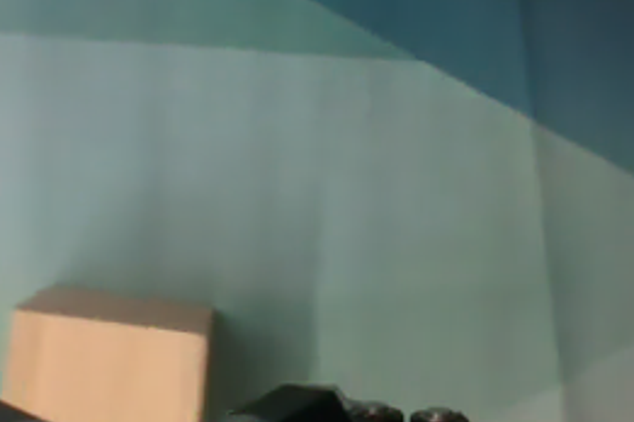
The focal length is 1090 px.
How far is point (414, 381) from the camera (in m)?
0.372
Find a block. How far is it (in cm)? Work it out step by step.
Position in the image: (108, 352)
Opposite edges: (7, 357), (204, 385)
Size in the image = sqrt((204 - 7)^2 + (385 - 357)^2) = 199 px
Real size: about 5.9 cm
Distance from the camera = focal length * real size / size in the image = 1090 * 5.9 / 199 = 32.3 cm
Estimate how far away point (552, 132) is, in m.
0.373
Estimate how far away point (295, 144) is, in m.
0.380
